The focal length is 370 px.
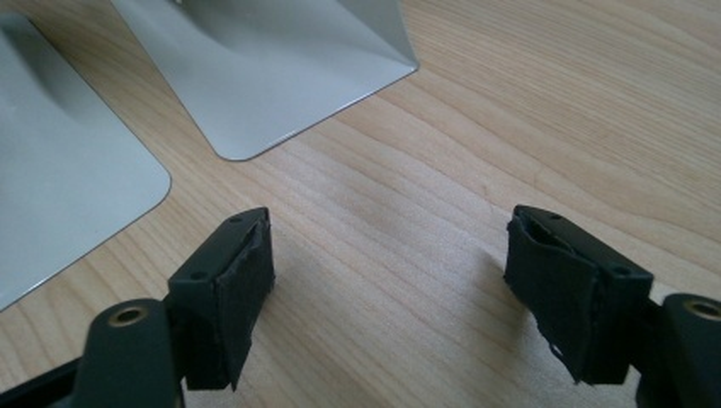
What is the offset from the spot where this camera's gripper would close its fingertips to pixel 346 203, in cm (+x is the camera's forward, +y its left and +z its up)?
(0.7, 1.3, 0.7)

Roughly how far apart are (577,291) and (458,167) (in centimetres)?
6.7

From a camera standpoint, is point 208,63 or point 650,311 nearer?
point 650,311

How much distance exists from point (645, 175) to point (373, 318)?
4.16 inches

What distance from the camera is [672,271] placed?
10.9 cm

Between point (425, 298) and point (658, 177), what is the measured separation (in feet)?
0.31

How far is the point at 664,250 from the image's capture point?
11.2 centimetres

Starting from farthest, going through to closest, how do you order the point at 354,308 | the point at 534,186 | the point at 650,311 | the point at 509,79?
the point at 509,79, the point at 534,186, the point at 354,308, the point at 650,311

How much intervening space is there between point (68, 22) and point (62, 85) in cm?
4.2

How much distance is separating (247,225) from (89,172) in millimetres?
81

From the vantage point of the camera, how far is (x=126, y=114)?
0.14 meters

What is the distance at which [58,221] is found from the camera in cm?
11.5

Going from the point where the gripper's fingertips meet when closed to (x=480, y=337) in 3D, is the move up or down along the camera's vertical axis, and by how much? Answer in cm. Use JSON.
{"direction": "down", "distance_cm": 2.9}

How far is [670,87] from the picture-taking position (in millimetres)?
147

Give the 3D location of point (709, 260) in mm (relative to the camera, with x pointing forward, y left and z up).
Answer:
(111, -105, -17)

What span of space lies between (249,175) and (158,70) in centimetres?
6.8

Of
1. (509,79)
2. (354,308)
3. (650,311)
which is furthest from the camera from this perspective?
(509,79)

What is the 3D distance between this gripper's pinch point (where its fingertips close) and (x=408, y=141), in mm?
36

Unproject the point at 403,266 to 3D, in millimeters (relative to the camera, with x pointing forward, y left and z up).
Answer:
(109, -13, -18)

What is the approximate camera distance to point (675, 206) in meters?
0.12

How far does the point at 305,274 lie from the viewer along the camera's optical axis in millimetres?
107

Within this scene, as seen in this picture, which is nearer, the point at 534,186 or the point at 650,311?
the point at 650,311

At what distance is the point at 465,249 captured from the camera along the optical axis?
112 millimetres

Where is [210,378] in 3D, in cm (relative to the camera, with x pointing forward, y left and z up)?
(6.4, 2.6, -3.0)

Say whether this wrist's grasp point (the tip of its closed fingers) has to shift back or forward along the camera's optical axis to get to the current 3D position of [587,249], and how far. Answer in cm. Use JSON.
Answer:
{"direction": "back", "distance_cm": 4.4}

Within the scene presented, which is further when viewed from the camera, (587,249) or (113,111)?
(113,111)

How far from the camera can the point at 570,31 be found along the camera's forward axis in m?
0.16
